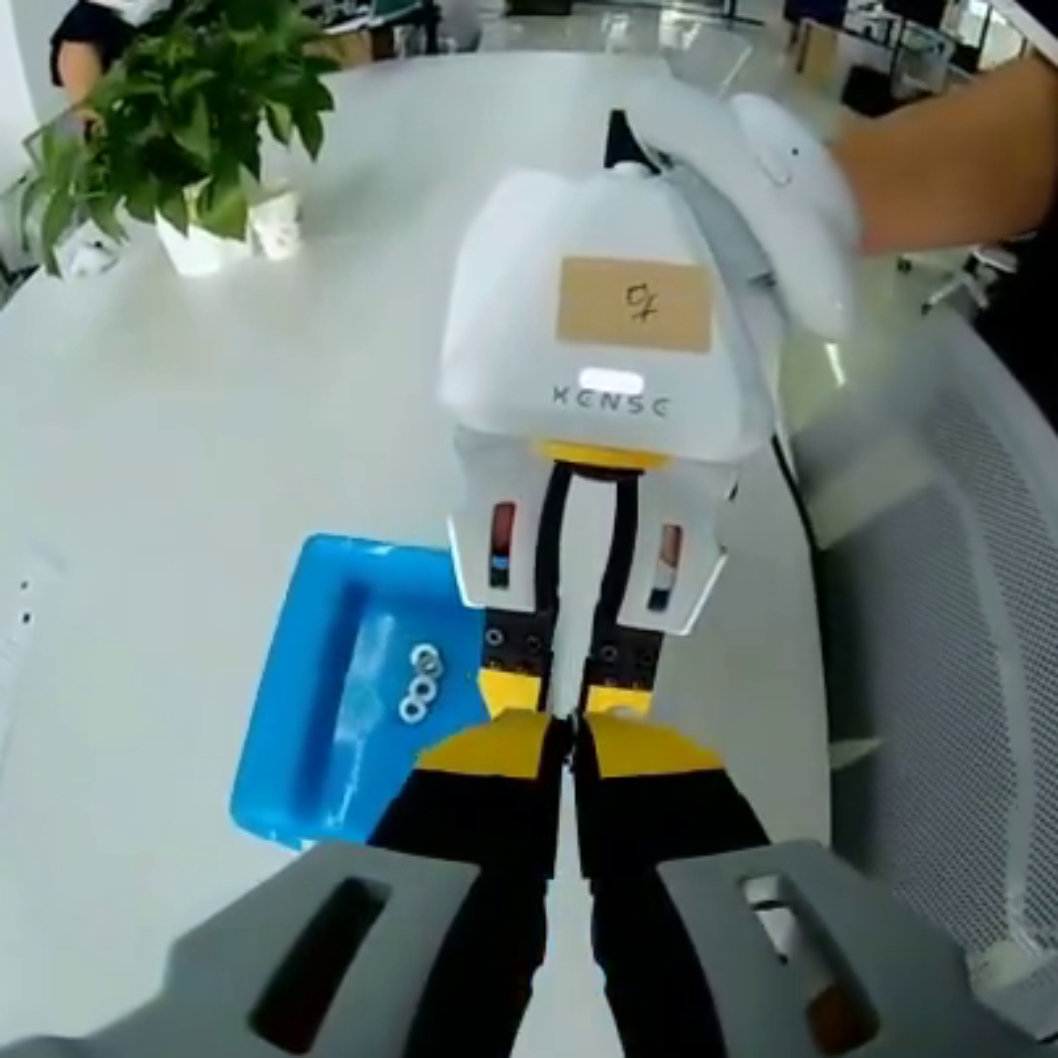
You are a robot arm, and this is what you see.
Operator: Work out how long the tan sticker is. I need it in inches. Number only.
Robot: 1.0
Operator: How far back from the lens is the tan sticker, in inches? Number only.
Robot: 3.4
